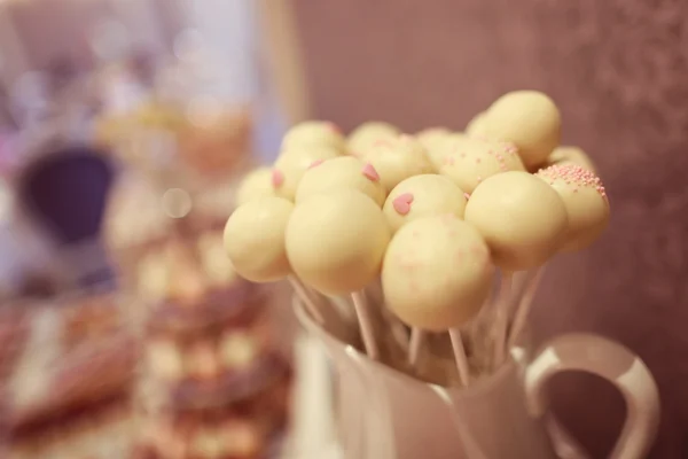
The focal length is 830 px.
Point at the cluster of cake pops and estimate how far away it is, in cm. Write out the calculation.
Position in the image: (421, 218)
Opposite edges: (225, 239), (607, 204)
Apparent size = √((607 − 225)² + (239 − 204)²) = 384 px
Actual size ≈ 14.9 cm
Depth = focal length × actual size / apparent size = 830 × 14.9 / 384 = 32.2 cm
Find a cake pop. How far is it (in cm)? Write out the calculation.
Position in the image: (515, 233)
Opposite edges: (499, 364), (522, 173)
Apparent size = √((522 − 499)² + (364 − 173)²) = 192 px
Actual size ≈ 7.1 cm
Depth = focal length × actual size / apparent size = 830 × 7.1 / 192 = 30.7 cm
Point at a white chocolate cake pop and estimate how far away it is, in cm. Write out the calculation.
Position in the image: (437, 272)
Opposite edges: (417, 327), (456, 217)
Apparent size = √((456 − 417)² + (327 − 217)²) = 117 px
Actual size ≈ 4.2 cm
Depth = focal length × actual size / apparent size = 830 × 4.2 / 117 = 29.8 cm
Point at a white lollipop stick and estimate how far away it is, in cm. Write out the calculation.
Position in the image: (502, 317)
Opposite edges: (498, 365), (506, 271)
Apparent size = √((506 − 498)² + (365 − 271)²) = 94 px
Actual size ≈ 3.9 cm
Depth = focal length × actual size / apparent size = 830 × 3.9 / 94 = 34.4 cm
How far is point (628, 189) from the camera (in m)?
0.419
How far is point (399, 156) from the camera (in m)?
0.352
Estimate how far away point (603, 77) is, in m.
0.408
